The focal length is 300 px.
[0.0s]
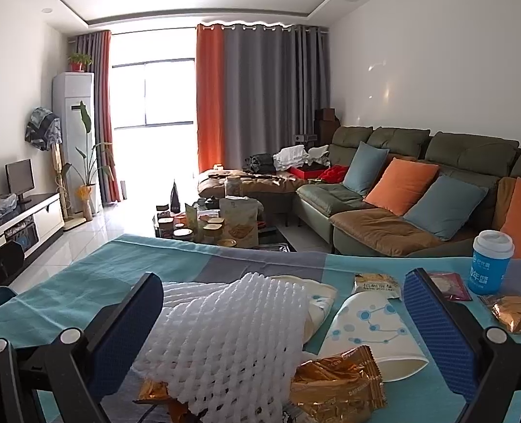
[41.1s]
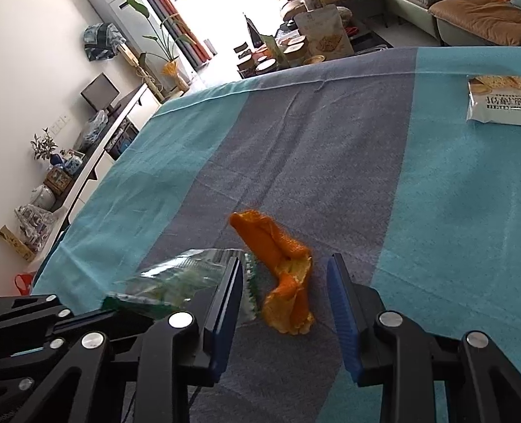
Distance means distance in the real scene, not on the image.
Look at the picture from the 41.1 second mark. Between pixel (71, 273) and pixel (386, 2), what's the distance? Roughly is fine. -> 7 feet.
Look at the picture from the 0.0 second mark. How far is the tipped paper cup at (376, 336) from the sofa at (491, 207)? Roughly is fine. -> 4 feet.
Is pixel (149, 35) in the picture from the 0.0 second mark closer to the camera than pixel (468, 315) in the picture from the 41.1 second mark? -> No.
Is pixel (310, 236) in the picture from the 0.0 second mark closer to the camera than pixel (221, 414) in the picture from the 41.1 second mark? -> No.
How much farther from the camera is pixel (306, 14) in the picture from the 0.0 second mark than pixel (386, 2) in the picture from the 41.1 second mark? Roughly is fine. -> 4 feet.
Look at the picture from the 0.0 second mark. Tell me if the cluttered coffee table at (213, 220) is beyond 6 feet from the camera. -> No.
